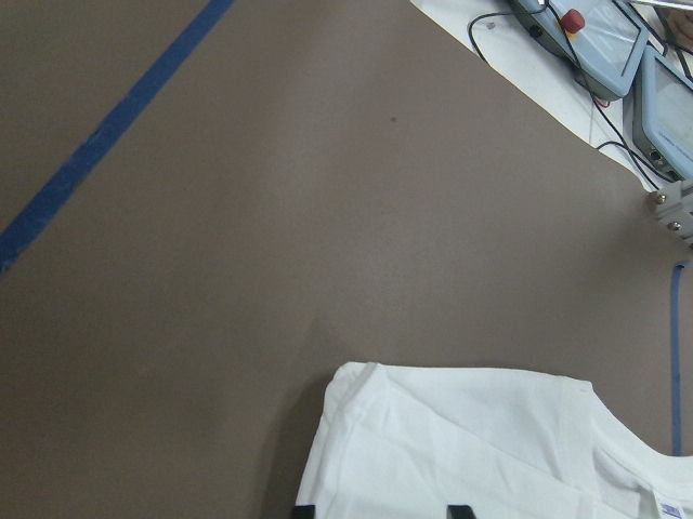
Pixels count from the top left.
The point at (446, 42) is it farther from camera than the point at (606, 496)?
yep
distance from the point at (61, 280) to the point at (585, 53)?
68.3 cm
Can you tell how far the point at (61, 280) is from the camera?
19.4 cm
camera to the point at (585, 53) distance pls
65.4 cm
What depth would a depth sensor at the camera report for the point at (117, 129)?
22.7 cm
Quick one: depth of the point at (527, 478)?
26.9 cm
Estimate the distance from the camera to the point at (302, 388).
22.6 cm
